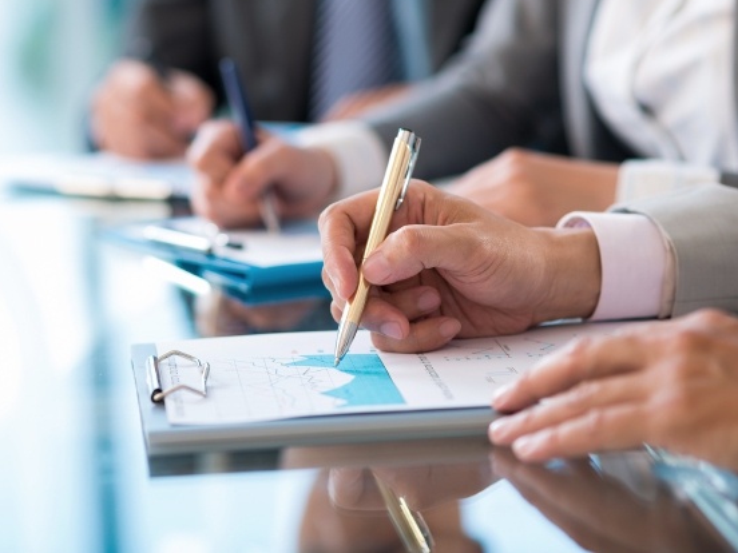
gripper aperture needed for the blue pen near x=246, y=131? 13 millimeters
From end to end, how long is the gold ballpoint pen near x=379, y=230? 136 millimeters
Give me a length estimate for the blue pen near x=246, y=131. 138 millimeters
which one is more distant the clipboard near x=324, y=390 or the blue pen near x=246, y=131 the blue pen
